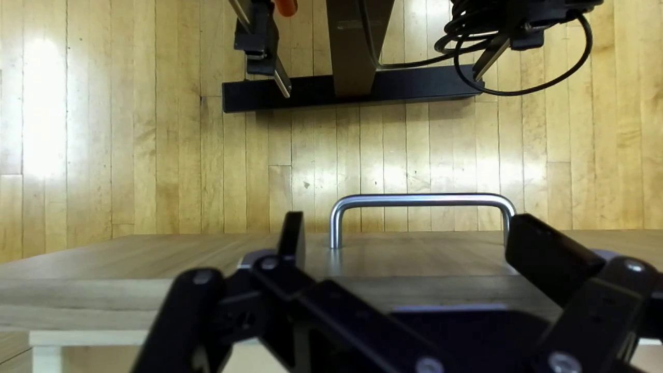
Input: distance camera the spot at (163, 348)
Measure in millimetres. Leave out the unit.
Output: 80
Input: Along the camera's optical axis, how much farther is the spot at (418, 224) than the spot at (332, 41) in millimetres? Leave out the unit.
Output: 399
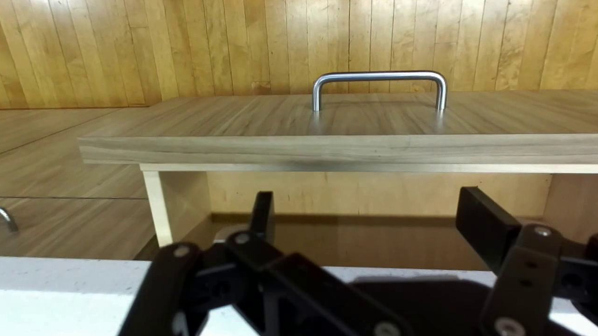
Input: distance camera the spot at (528, 215)
Measure in millimetres. Leave out the unit.
Output: 343
Input: Along the camera's optical axis, how much farther is the spot at (445, 33) than the spot at (194, 289) in millimetres? Leave out the unit.
Output: 814
